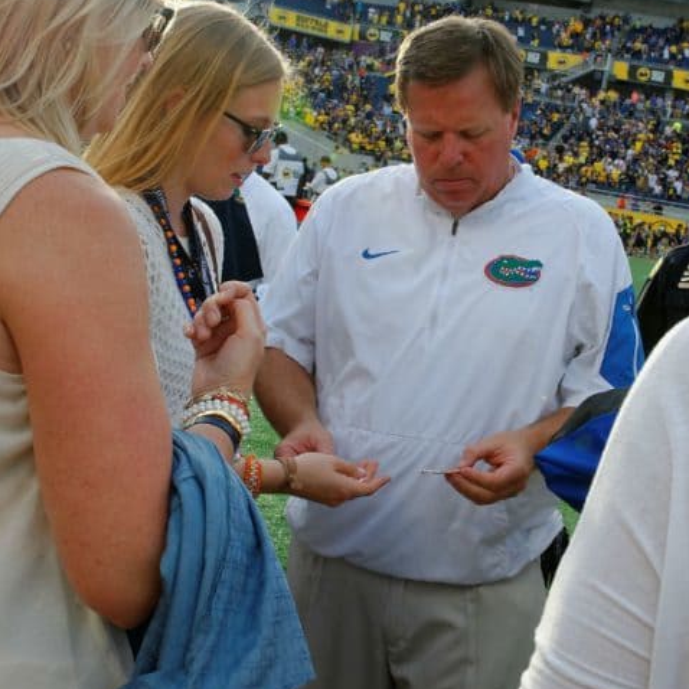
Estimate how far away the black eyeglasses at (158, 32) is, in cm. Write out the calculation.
Endpoints: (168, 6), (145, 51)
True size ≈ 7.5 cm
Size in the image = √((168 − 145)² + (51 − 6)²) = 51 px
Focal length ≈ 1000 px
Distance from the camera = focal length × true size / size in the image = 1000 × 7.5 / 51 = 147.1 cm
